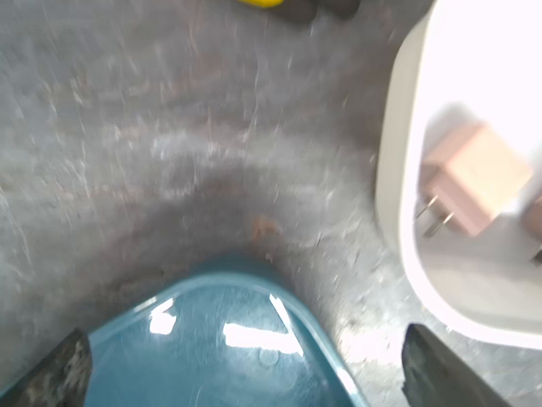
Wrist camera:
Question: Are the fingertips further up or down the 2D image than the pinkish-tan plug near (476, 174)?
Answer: Down.

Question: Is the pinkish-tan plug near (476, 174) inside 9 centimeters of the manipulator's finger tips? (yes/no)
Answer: No.

